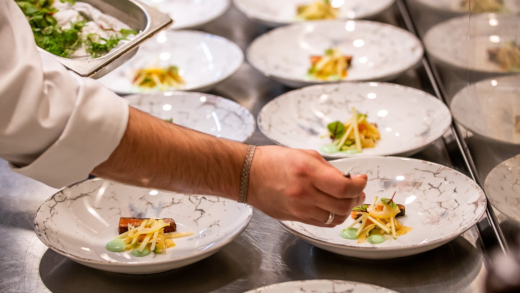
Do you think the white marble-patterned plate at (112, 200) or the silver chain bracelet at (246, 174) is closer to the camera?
The silver chain bracelet.
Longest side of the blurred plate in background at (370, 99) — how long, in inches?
~11.6 in.
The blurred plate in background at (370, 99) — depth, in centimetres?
~125.0 cm.
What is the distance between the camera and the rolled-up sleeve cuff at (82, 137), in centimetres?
~76.8 cm.
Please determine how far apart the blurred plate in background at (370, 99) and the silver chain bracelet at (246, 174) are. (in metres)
~0.464 m.
